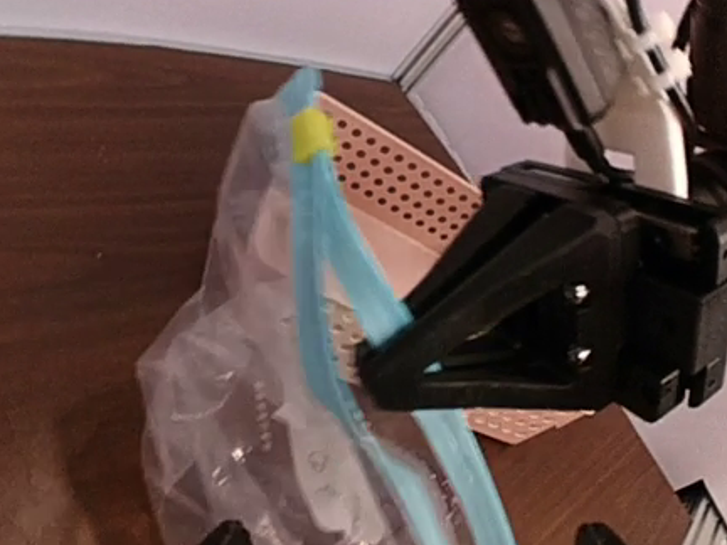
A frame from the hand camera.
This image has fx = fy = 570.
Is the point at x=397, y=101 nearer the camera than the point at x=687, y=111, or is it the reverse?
The point at x=687, y=111.
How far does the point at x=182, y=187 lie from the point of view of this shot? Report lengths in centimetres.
42.4 centimeters.
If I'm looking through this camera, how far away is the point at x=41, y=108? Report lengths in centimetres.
38.0 centimeters.
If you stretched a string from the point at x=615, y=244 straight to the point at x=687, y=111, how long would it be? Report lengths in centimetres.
4.8 centimeters.
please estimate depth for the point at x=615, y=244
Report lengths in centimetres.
14.6 centimeters.
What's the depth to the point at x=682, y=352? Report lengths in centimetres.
14.7 centimeters.
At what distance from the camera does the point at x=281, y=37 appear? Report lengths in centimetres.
62.9 centimeters.
